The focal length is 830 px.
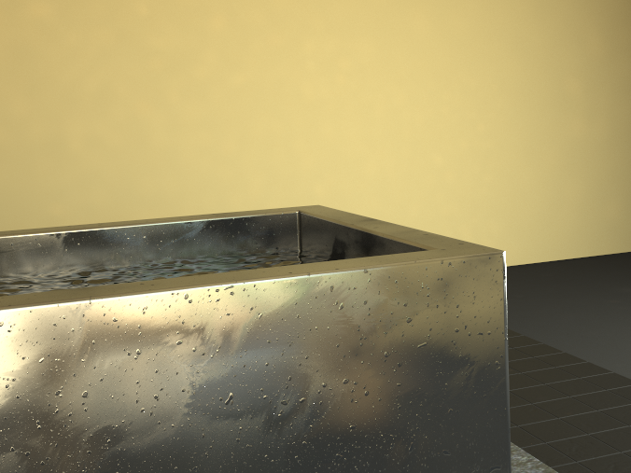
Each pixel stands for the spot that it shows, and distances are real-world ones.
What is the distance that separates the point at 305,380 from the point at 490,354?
1.17 feet

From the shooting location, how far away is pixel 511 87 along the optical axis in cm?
526

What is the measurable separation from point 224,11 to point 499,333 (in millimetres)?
3534

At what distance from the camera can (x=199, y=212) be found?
472 cm

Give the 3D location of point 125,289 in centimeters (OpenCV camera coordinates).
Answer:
(-30, 8, 133)

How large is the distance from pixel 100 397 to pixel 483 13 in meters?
4.41

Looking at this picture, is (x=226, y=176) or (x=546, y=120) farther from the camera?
(x=546, y=120)

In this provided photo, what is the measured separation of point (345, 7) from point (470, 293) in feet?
12.0

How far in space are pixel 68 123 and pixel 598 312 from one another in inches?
115

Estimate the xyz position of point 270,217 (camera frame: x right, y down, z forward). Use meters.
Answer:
(-0.13, -0.05, 2.37)

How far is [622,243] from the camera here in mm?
5672

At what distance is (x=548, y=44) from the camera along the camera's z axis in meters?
5.31

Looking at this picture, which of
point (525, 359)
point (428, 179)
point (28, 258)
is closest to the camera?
point (28, 258)

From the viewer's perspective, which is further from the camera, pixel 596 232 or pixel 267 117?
pixel 596 232

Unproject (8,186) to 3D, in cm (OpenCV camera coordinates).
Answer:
(-161, -27, 439)

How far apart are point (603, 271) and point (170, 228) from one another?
11.7 ft

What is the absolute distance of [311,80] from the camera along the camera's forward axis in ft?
15.9

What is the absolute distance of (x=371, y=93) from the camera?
4965 millimetres

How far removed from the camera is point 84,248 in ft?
7.27

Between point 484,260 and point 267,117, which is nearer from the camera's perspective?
point 484,260

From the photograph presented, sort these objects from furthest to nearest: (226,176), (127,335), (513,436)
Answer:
1. (226,176)
2. (513,436)
3. (127,335)

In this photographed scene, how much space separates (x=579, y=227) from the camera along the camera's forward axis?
555 cm

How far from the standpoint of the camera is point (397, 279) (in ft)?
4.73
